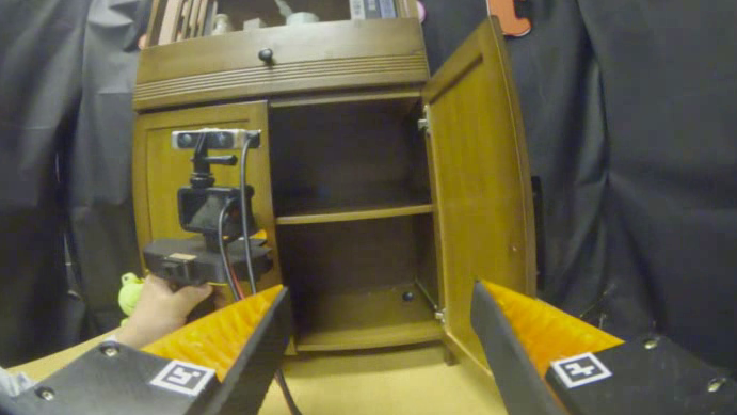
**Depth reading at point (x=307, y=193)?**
Around 896 millimeters.

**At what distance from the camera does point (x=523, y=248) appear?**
Around 288 millimeters.

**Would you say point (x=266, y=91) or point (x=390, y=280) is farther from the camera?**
Point (x=390, y=280).

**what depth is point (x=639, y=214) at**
Around 834 millimeters.

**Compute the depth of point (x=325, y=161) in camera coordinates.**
Around 891 millimeters.

